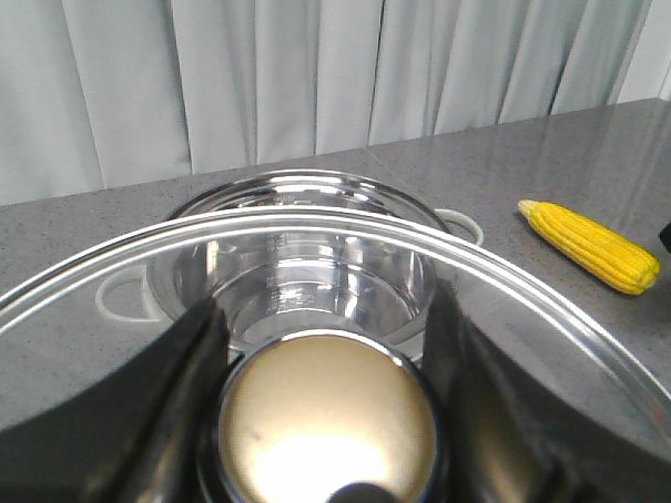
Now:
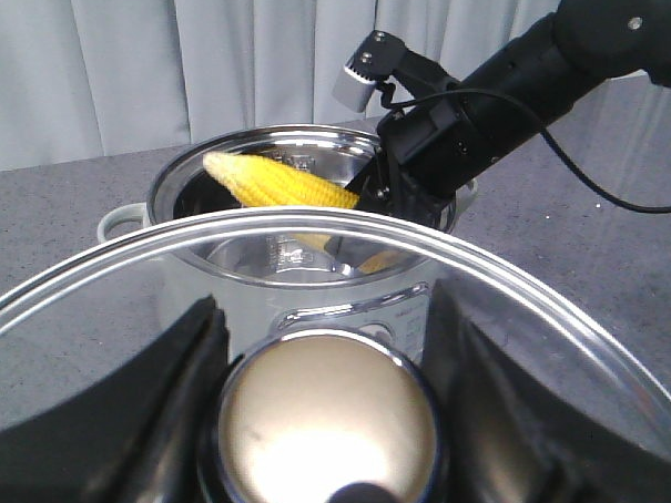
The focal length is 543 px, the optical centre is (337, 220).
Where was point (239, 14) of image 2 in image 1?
[240, 47]
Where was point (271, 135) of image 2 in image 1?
[271, 181]
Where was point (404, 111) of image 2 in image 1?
moved
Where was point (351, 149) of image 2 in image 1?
[355, 195]
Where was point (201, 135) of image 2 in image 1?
[202, 168]
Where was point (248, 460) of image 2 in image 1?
moved
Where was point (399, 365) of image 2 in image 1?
moved
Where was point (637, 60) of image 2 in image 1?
moved
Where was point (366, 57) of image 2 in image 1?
moved
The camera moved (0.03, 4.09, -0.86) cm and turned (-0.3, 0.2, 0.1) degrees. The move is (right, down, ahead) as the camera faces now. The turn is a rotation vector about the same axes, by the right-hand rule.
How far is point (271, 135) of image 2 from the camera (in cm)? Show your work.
Same point in image 1: (271, 181)
Lens distortion: small
Corrected for the turn = (271, 181) rotated by (0.3, -0.2, -0.1) degrees = (269, 178)
Disparity in y = 178 - 135 = 43 px
Pixels from centre = 178 - 220 = -42 px
Depth = (focal length * move down - pixels from centre * move ahead) / disparity = (543 * 4.09 - (-42) * (-0.86)) / 43 = (2220.87 - 36.12) / 43 = 2184.75 / 43 = 50.8 cm
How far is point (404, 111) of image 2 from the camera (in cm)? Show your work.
Same point in image 1: it moved, so can't triangulate
Estimated depth ~ 36.7 cm
